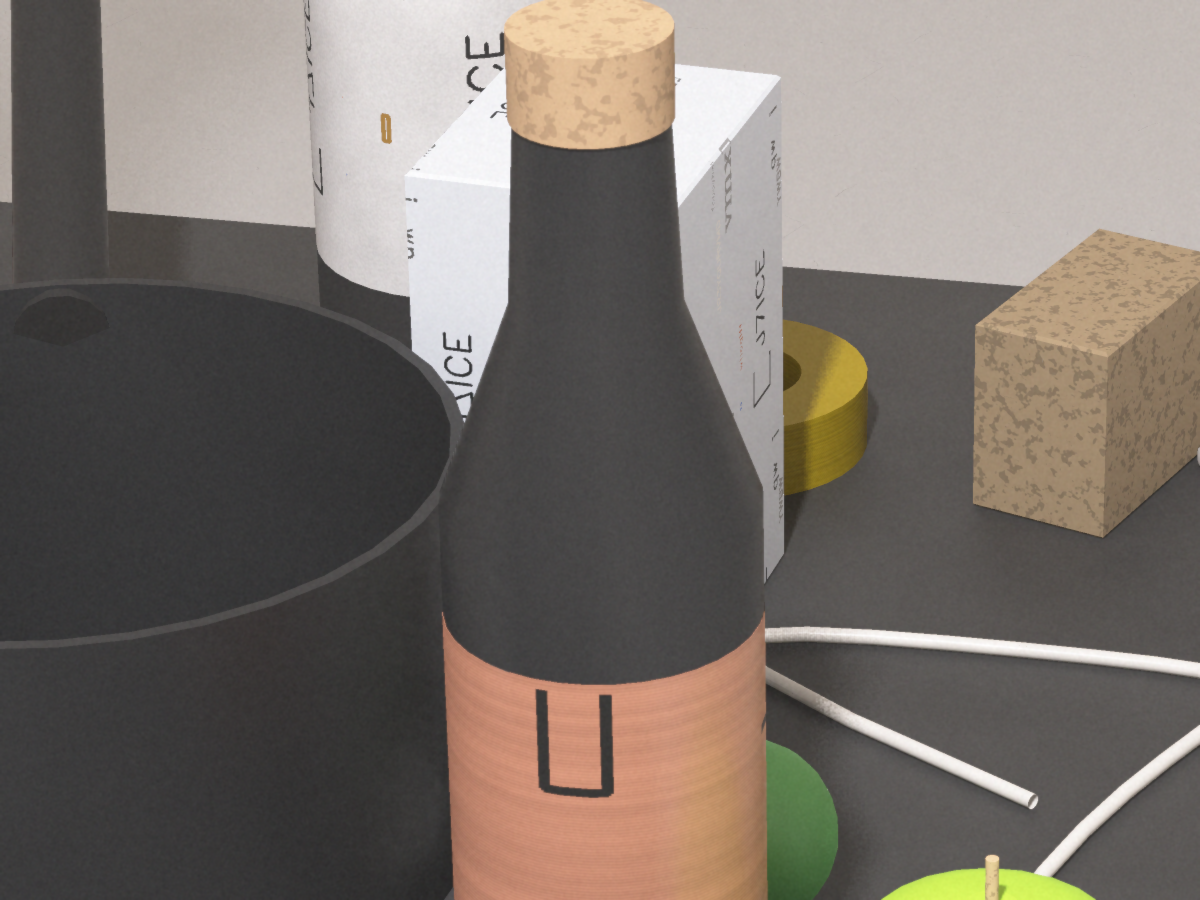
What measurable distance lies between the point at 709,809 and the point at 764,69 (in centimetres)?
251.0

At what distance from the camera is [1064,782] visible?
3.563 ft

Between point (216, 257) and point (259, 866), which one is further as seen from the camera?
point (216, 257)

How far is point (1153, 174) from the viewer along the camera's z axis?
322.9 cm

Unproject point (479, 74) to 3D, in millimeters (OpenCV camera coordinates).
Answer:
(-29, -91, 1195)

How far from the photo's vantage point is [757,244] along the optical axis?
112.6cm

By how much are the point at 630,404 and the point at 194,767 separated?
144 millimetres

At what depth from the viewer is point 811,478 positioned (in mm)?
1212

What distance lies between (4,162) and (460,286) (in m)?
2.23

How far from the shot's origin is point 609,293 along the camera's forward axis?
87.7 cm

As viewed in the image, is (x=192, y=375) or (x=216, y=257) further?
(x=216, y=257)

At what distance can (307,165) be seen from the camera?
10.738 feet

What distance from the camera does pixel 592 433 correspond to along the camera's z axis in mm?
883

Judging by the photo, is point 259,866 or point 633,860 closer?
point 633,860

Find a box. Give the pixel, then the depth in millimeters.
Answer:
(1089, 384), 1170 millimeters

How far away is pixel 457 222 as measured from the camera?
1.08 meters

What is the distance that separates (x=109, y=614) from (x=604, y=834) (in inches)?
10.10

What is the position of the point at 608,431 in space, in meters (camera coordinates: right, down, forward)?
(0.002, -0.003, 0.883)
